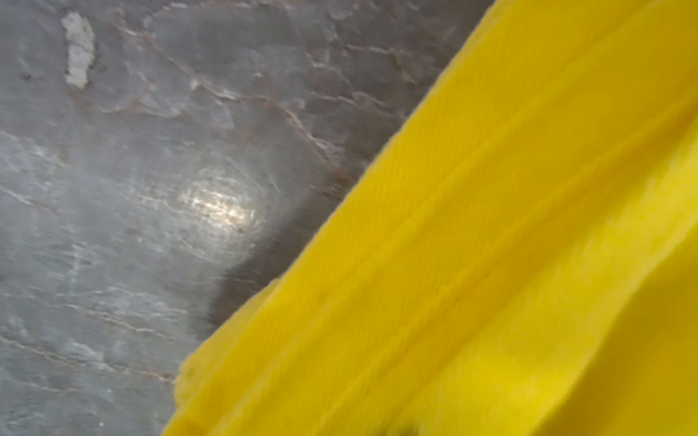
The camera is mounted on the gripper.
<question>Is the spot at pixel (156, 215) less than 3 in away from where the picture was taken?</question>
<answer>no</answer>
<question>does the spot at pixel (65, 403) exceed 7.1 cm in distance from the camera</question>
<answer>yes</answer>
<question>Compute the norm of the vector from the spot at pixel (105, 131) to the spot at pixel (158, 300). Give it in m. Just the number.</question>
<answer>0.046</answer>
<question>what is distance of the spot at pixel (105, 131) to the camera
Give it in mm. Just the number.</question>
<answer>114</answer>
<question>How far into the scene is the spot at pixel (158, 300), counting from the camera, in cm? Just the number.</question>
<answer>13.4</answer>
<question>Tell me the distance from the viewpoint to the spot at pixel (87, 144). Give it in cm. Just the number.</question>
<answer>11.5</answer>
